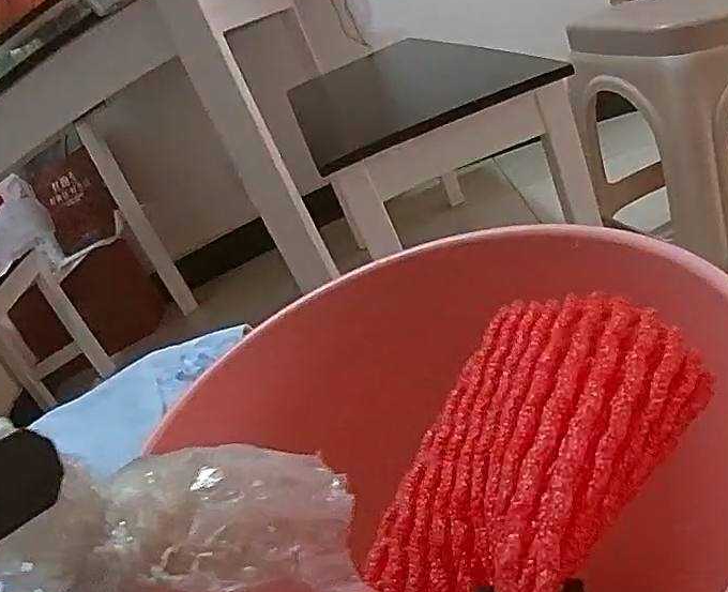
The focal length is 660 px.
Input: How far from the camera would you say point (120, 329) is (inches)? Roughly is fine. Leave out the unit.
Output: 75
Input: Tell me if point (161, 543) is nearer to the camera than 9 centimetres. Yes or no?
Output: No.
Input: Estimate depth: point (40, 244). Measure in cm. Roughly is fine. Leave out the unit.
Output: 166
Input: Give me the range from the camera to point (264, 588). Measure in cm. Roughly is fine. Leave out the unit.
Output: 14
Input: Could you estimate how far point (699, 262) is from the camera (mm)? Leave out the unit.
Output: 186
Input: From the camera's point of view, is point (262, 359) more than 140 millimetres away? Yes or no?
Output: Yes.
